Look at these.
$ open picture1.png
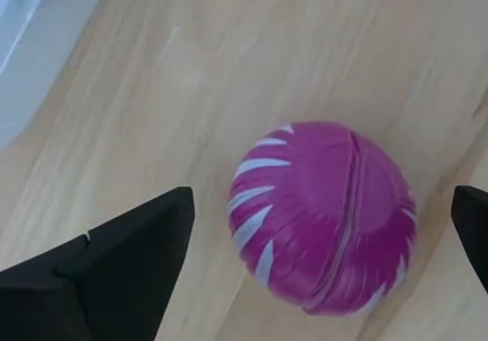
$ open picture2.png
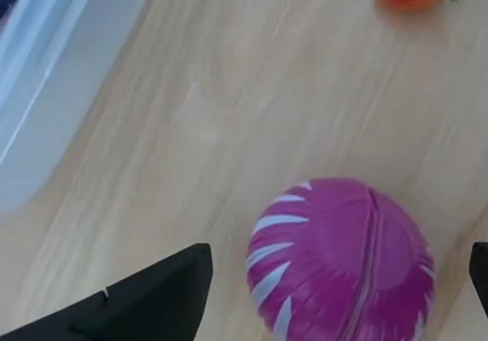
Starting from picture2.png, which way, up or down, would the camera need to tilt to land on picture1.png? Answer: down
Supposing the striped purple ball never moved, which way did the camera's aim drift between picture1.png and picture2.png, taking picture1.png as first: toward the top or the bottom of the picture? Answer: the top
